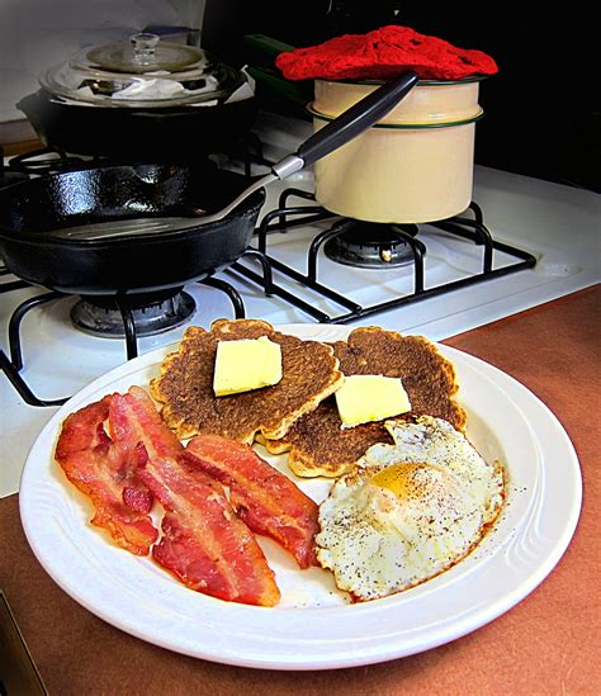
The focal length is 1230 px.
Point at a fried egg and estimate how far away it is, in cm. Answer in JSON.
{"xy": [407, 510], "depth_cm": 64.3}
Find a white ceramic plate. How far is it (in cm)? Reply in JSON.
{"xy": [313, 591], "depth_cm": 63.2}
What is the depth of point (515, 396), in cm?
74.6
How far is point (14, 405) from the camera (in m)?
0.80
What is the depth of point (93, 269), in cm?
80.2
